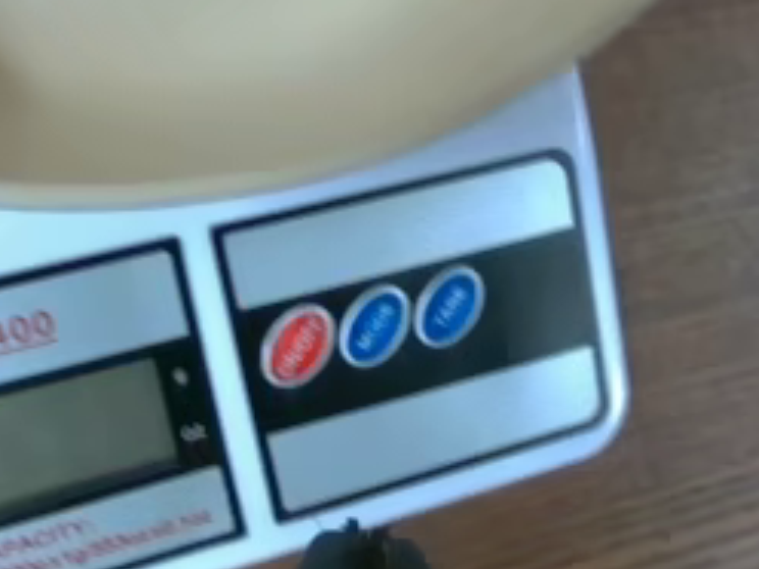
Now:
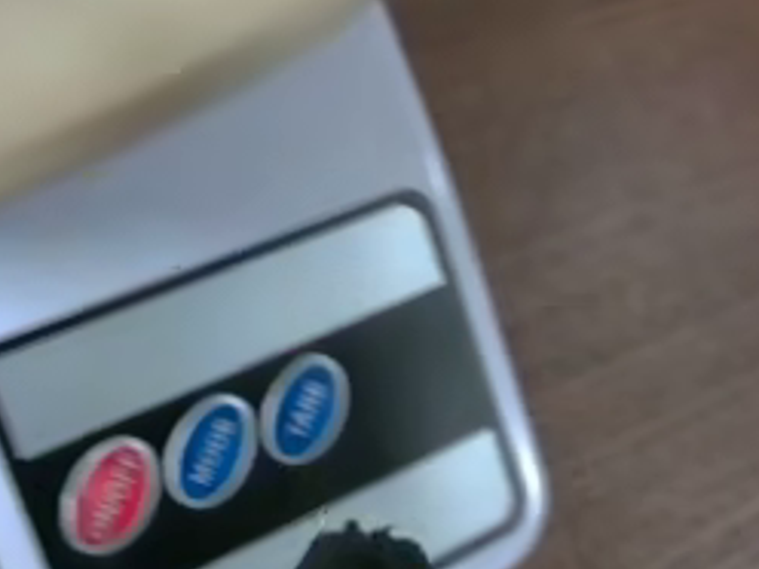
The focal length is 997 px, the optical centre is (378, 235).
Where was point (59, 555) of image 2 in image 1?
[256, 382]
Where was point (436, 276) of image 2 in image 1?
[568, 220]
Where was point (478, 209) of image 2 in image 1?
[613, 168]
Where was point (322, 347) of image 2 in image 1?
[470, 262]
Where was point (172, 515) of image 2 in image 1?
[339, 368]
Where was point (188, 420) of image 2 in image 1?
[360, 301]
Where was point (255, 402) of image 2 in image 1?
[413, 295]
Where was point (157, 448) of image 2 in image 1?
[336, 317]
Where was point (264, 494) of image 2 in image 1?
[408, 364]
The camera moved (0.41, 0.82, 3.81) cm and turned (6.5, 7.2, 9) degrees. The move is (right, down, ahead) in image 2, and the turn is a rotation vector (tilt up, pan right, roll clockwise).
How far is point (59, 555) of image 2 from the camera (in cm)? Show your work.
In image 1: (256, 382)
Lens distortion: small
Corrected for the turn = (256, 382) rotated by (-6.5, -7.2, -9) degrees = (157, 533)
Disparity in x = 157 − 59 = 98 px
Pixels from centre = 157 − 378 = -221 px
Depth = (focal length × move right − pixels from centre × move ahead) ÷ disparity = (997 × 0.41 − (-221) × 3.81) ÷ 98 = (408.77 − (-842.01)) ÷ 98 = 1250.78 ÷ 98 = 12.8 cm
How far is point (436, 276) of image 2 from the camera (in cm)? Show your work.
In image 1: (568, 220)
Lens distortion: small
Corrected for the turn = (568, 220) rotated by (-6.5, -7.2, -9) degrees = (446, 313)
Disparity in y = 313 − 276 = 37 px
Pixels from centre = 313 − 235 = 78 px
Depth = (focal length × move down − pixels from centre × move ahead) ÷ disparity = (997 × 0.82 − 78 × 3.81) ÷ 37 = (817.54 − 297.18) ÷ 37 = 520.36 ÷ 37 = 14.1 cm
